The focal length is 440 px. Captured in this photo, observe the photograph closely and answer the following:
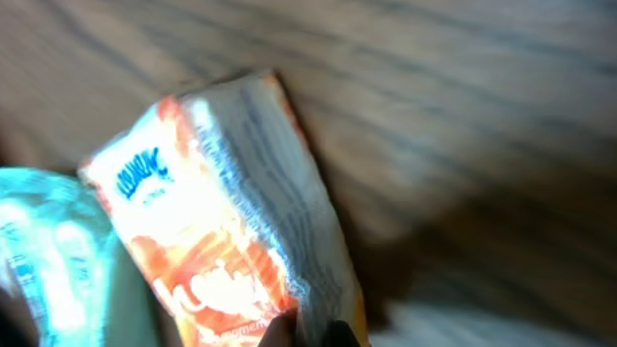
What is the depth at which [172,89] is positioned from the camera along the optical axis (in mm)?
118

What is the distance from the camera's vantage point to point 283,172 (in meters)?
0.089

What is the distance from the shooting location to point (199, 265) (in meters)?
0.096

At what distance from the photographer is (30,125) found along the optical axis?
0.187 metres

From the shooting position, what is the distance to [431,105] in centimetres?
7.5

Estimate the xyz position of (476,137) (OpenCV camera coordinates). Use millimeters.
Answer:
(28, -6, 73)

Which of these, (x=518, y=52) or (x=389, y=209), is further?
(x=389, y=209)

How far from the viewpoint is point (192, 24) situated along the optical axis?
0.338ft

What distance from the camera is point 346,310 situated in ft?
0.310

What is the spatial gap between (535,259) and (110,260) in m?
0.134

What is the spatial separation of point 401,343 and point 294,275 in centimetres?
3.9

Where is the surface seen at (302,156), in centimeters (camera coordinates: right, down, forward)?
(-0.1, -0.4, 9.4)

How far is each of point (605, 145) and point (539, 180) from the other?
0.036 ft

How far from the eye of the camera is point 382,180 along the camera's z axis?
0.289 feet

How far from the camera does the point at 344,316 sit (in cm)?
9.3

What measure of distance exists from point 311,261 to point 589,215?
5.0 cm

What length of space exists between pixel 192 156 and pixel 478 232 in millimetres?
56

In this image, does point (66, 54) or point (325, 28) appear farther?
point (66, 54)

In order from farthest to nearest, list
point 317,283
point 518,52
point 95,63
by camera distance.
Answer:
point 95,63, point 317,283, point 518,52

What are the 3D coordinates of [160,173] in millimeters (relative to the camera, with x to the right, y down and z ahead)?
(-31, 0, 93)

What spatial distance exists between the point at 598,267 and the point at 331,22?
2.45 inches

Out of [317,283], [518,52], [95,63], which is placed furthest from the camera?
[95,63]

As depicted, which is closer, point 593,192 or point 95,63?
point 593,192
